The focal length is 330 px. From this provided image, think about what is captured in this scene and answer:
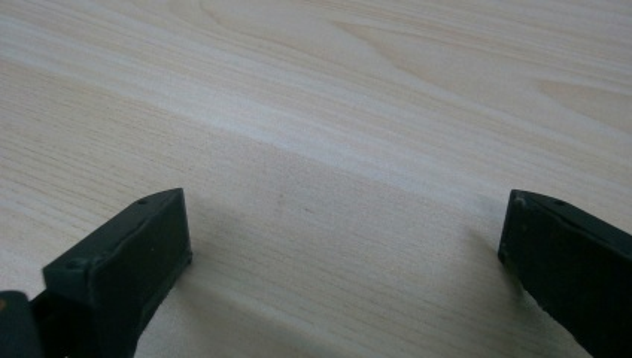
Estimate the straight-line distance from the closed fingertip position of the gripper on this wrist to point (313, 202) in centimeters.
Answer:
1.1

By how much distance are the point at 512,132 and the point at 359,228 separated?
71mm

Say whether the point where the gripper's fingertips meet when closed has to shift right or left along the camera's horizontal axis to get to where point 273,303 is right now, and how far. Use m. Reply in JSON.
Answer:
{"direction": "left", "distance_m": 0.021}

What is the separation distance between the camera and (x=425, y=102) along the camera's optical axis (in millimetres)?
127

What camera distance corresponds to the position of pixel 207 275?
9.6 cm

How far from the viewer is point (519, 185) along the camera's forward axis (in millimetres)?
112

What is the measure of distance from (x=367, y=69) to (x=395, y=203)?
6.0 centimetres

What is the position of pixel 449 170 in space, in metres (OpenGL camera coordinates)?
(0.047, 0.003, -0.113)

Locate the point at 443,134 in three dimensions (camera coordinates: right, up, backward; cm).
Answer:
(4.7, 1.6, -12.0)

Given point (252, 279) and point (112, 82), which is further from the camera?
point (112, 82)

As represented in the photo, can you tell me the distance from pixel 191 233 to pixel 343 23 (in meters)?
0.111

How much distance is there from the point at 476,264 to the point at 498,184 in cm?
3.1

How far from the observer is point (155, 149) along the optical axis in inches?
4.53

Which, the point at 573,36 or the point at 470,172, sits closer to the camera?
the point at 470,172

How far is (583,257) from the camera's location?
0.064 m

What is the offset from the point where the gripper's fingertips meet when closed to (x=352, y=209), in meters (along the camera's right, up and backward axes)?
(0.003, -0.004, 0.007)

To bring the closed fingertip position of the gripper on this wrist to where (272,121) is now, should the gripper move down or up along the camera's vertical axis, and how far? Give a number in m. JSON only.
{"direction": "up", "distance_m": 0.028}

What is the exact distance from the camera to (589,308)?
0.063m

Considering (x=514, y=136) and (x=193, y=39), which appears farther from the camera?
(x=193, y=39)

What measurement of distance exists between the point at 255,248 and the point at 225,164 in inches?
1.27

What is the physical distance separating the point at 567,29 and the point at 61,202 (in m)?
0.215

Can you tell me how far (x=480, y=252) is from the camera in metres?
0.101

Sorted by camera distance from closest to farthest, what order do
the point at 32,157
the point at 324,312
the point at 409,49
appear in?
the point at 324,312
the point at 32,157
the point at 409,49

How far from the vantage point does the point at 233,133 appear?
0.390 feet

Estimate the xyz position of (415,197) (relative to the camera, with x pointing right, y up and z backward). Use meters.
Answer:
(0.033, -0.006, -0.109)

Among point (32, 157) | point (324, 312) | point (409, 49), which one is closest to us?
point (324, 312)

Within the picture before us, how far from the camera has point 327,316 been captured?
0.091 metres
